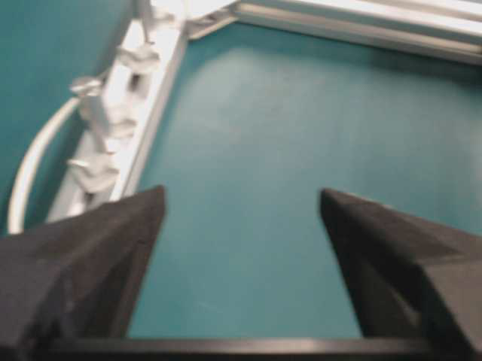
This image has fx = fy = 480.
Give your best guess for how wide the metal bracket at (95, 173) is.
2.1 cm
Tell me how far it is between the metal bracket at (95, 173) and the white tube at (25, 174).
4.6 cm
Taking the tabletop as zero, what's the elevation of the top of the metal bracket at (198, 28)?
1.8 cm
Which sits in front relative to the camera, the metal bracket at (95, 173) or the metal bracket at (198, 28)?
the metal bracket at (95, 173)
